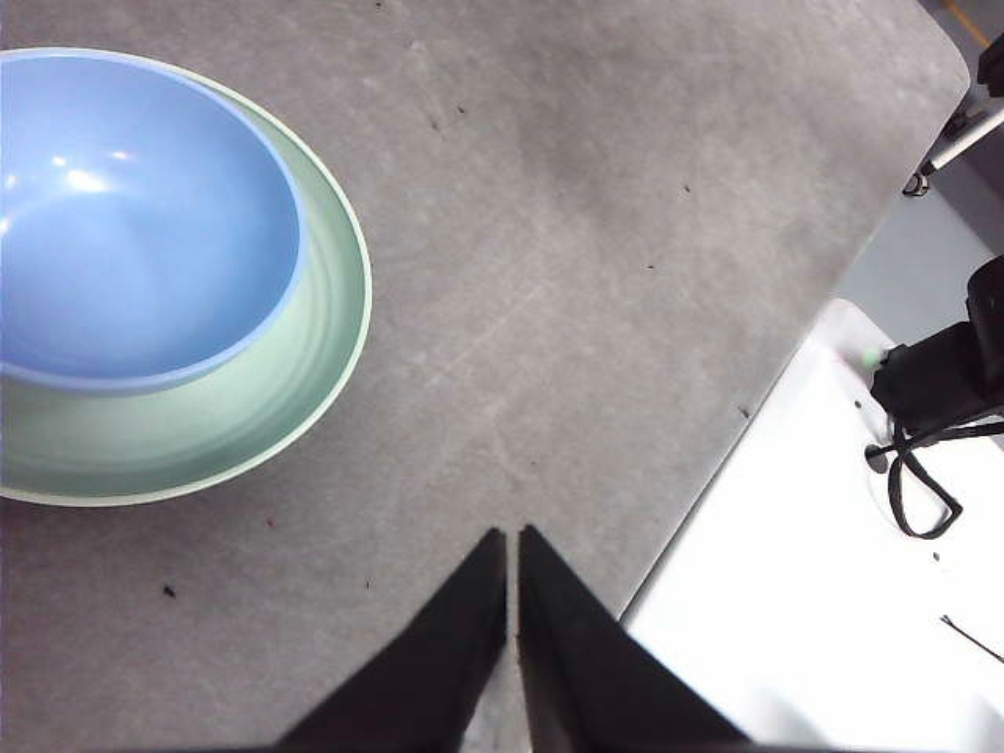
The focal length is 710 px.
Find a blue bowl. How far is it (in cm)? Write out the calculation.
Position in the image: (154, 231)
Edge pixels: (153, 63), (153, 389)
Apparent span = 389 - 63 = 326 px
True span: about 12.1 cm
Distance from the camera = focal length * true span / apparent span = 710 * 12.1 / 326 = 26.4 cm
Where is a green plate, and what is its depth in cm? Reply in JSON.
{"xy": [74, 447], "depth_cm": 25.2}
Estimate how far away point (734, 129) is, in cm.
54.4
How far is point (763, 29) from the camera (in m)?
0.618
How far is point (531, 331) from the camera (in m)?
0.388
